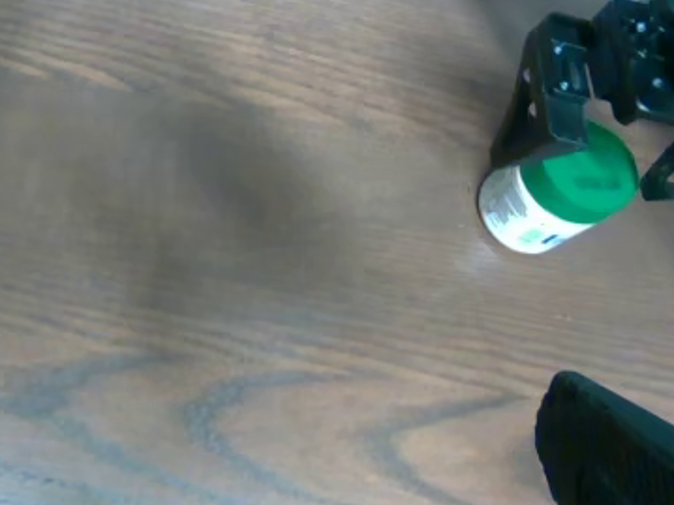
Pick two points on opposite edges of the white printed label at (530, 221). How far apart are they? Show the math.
True size ~ 6.2 cm
Edges: (483, 185), (559, 244)
Apparent size = sqrt((559 - 483)**2 + (244 - 185)**2) = 96 px
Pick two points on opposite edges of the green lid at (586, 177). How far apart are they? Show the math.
True size ~ 6.0 cm
Edges: (543, 206), (629, 150)
Apparent size = sqrt((629 - 543)**2 + (206 - 150)**2) = 103 px
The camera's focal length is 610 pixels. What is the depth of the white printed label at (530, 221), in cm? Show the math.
Distance = focal length * true size / apparent size = 610 * 6.2 / 96 = 39.4 cm
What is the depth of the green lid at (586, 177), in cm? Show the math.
Distance = focal length * true size / apparent size = 610 * 6.0 / 103 = 35.5 cm
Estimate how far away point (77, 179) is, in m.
0.41
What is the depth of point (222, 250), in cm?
40.2
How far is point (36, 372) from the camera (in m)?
0.35
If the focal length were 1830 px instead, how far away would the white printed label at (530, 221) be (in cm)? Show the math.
Distance = focal length * true size / apparent size = 1830 * 6.2 / 96 = 118.2 cm
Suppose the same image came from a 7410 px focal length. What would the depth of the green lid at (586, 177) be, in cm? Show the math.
Distance = focal length * true size / apparent size = 7410 * 6.0 / 103 = 431.7 cm
